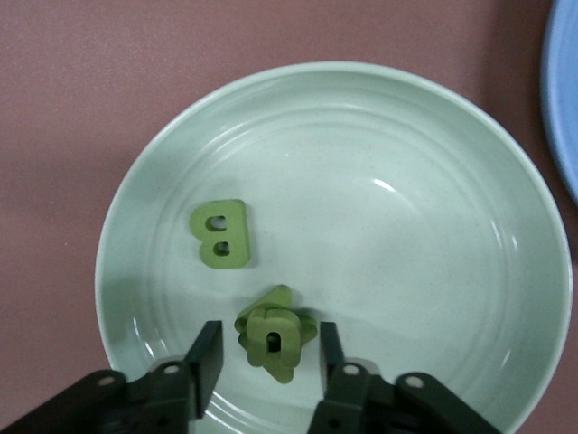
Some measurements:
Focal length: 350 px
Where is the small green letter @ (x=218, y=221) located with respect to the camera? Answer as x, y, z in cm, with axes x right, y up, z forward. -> [-3.4, -0.1, 16.3]
